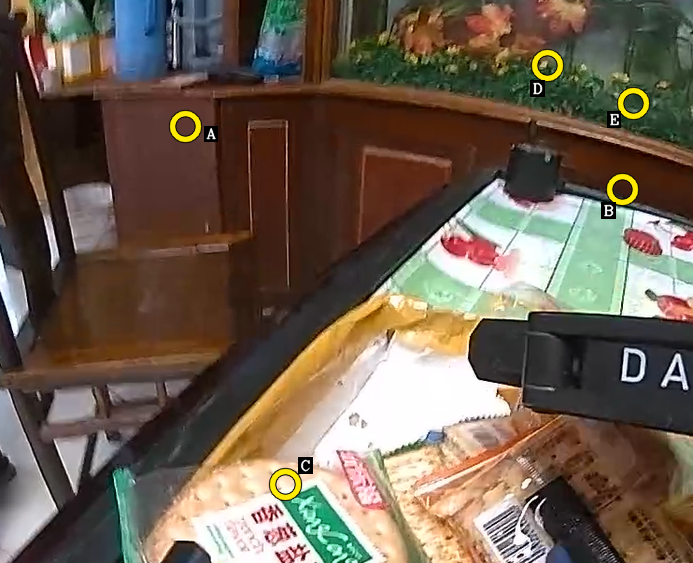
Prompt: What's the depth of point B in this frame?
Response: About 117.4 centimeters.

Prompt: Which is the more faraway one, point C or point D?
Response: Point D.

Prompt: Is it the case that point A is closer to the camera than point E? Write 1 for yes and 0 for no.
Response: 0

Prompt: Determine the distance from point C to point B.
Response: About 122.0 centimeters.

